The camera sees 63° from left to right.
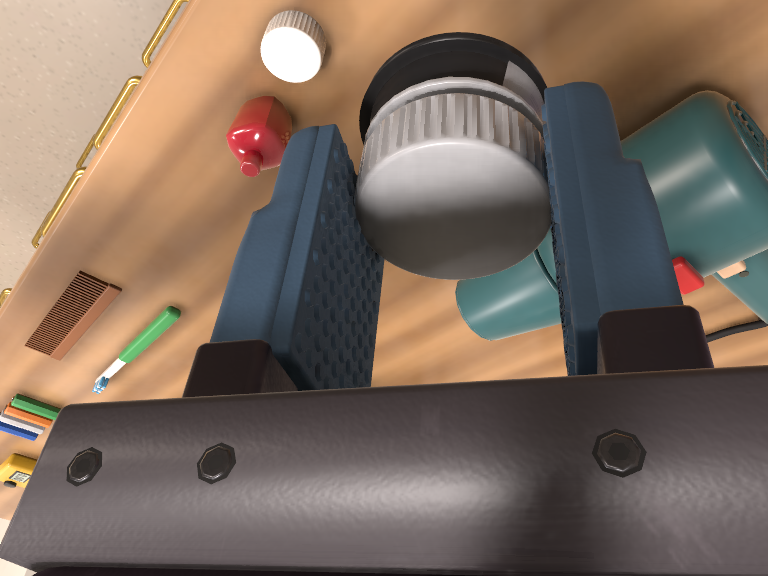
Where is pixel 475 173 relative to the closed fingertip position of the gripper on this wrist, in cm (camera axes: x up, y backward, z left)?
(-0.2, 1.7, -0.2)

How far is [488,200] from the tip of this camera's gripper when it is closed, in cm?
1.4

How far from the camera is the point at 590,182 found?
0.091 m

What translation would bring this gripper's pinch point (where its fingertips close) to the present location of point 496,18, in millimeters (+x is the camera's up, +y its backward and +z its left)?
(107, -170, -40)

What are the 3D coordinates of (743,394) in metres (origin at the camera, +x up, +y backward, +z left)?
(-0.010, -0.060, -0.035)

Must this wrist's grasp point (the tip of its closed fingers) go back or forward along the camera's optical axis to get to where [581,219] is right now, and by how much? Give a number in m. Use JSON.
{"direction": "back", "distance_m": 0.040}

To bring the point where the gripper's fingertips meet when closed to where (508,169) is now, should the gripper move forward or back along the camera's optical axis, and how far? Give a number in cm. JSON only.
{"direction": "back", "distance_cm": 1.8}

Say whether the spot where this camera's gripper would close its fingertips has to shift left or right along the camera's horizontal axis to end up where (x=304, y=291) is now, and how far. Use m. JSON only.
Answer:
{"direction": "left", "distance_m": 0.027}

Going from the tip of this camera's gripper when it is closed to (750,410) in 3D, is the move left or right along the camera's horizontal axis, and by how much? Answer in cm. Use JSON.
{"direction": "right", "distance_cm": 2.1}

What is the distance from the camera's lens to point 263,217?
0.106m

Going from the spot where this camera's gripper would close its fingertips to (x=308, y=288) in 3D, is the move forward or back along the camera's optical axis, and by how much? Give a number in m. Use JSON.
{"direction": "back", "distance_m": 0.032}

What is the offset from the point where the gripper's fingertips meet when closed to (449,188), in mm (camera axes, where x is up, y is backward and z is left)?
(-4, 13, 2)

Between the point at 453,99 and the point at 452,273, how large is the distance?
0.038 metres

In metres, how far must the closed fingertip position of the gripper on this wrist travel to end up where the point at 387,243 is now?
0.019

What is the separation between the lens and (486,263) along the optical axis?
0.430 ft

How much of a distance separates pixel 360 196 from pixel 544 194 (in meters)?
0.034

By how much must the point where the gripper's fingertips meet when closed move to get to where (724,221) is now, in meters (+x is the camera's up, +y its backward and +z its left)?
(0.008, -0.151, -0.139)

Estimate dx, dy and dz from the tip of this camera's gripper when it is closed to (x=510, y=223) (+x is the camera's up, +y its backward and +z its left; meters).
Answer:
(-0.010, 0.008, -0.010)

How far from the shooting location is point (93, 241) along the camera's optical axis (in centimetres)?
45.9

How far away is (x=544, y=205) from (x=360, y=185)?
35mm
